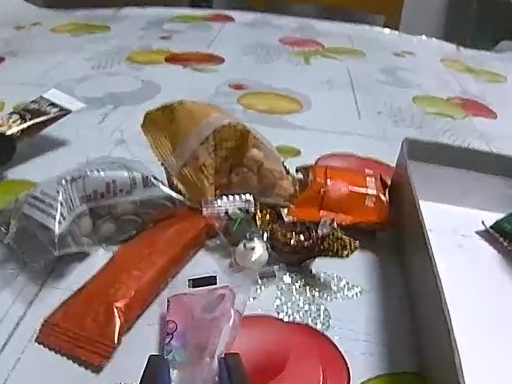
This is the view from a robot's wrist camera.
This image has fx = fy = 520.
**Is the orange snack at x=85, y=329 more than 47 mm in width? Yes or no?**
No.

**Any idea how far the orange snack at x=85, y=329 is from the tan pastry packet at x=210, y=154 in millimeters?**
109 mm.

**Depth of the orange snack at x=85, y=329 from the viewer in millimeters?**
191 mm.

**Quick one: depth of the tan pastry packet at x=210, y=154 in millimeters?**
253 mm.

